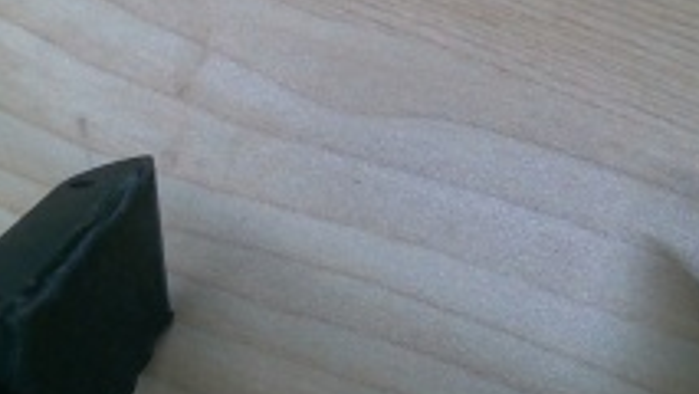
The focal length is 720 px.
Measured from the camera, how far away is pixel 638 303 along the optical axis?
10.5 centimetres

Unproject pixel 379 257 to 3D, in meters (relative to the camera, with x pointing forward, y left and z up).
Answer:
(0.109, -0.005, -0.009)

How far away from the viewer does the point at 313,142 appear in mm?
117

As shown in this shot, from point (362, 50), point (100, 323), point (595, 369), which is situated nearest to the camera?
point (100, 323)

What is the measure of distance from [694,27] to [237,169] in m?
0.09

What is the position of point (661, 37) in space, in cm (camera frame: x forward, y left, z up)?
(12.4, -5.6, 2.9)

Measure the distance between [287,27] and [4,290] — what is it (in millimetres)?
77

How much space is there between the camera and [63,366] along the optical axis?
0.219 ft

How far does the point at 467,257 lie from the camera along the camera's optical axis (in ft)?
0.36

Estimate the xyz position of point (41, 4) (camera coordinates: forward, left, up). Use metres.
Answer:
(0.131, 0.057, 0.035)

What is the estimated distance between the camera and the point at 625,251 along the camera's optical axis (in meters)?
0.11

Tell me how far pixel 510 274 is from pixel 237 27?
0.211 ft

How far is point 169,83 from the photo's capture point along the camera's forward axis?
123 mm

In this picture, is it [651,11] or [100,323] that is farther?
[651,11]

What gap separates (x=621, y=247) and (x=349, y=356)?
0.04 m

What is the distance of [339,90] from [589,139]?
0.139 ft

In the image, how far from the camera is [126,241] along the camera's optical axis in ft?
0.26

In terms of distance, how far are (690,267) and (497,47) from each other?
1.90 inches

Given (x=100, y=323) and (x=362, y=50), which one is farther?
(x=362, y=50)

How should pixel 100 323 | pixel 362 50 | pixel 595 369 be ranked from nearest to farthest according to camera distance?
pixel 100 323 < pixel 595 369 < pixel 362 50

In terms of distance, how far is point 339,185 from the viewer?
0.11m

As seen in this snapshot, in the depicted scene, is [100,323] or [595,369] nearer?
[100,323]

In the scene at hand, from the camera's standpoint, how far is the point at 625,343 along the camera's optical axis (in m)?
0.10
